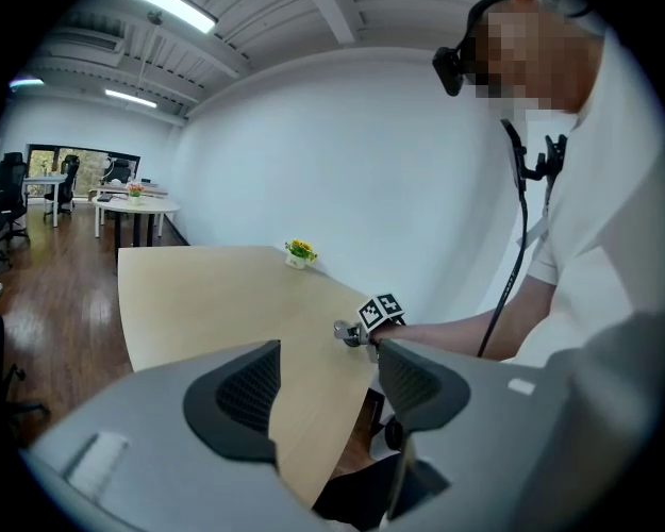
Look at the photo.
> How far are the table at (204, 294) and the point at (264, 313) from each other? Roughly is fine. Tell me briefly.
Around 210 millimetres.
> Which one is closer up, the table at (204, 294) or the point at (410, 319)? Answer in a sentence.
Pretty sure it's the table at (204, 294).
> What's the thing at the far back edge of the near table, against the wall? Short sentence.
It's a small white pot with yellow flowers and green leaves.
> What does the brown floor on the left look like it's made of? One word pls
Wood
> how much deeper in the frame is the point at (366, 203) than the point at (264, 313)
Roughly is fine. Tell me briefly.
Estimated 439 millimetres.
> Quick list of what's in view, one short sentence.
There are tables, yellow flowers in a white pot, black office chairs, ceiling lights, a person in a white shirt and gray gripper jaws.
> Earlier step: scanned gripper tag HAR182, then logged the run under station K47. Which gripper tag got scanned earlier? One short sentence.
The scanned gripper tag was HAR182.
